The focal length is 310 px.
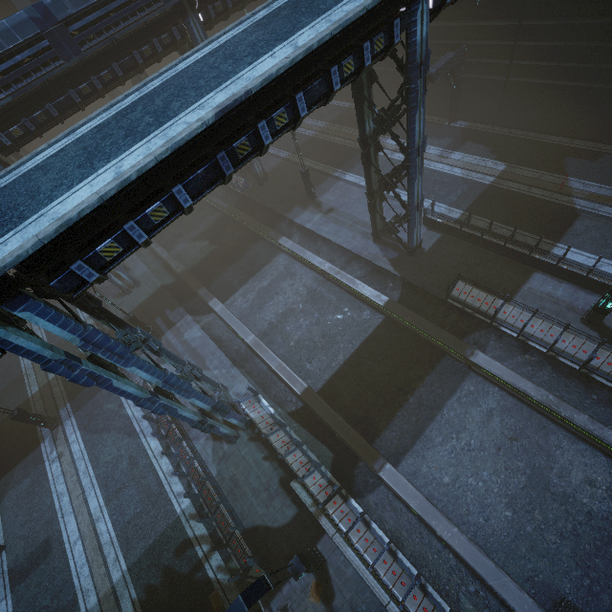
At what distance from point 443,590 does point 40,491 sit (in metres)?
19.7

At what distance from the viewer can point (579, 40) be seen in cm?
1641

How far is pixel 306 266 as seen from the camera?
2134 cm

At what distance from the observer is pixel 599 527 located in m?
10.8

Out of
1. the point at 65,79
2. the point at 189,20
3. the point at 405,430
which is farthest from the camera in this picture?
the point at 189,20

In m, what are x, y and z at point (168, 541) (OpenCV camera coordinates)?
(-5.96, 10.24, 13.29)

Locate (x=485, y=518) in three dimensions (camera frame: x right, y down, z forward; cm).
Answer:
(686, 814, 1170)

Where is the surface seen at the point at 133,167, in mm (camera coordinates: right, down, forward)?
(-3303, -2644, 5855)

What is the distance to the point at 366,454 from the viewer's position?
525 inches

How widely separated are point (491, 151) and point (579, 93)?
4814mm

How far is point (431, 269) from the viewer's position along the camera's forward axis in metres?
17.1

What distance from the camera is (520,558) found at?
35.7 feet

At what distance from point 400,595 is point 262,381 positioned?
34.0 feet

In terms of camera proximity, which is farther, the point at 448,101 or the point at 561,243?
the point at 448,101

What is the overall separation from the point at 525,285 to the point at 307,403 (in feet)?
40.3

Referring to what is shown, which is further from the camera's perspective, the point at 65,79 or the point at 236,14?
the point at 236,14

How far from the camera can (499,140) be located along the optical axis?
2128 cm

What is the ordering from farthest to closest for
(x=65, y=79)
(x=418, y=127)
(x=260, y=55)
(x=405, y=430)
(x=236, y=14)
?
(x=236, y=14), (x=65, y=79), (x=405, y=430), (x=418, y=127), (x=260, y=55)

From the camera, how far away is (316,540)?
1188 cm

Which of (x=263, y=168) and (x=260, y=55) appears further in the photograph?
(x=263, y=168)

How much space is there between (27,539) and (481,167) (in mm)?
33151

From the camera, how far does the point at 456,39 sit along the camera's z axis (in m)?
20.3

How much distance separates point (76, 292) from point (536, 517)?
16606 mm
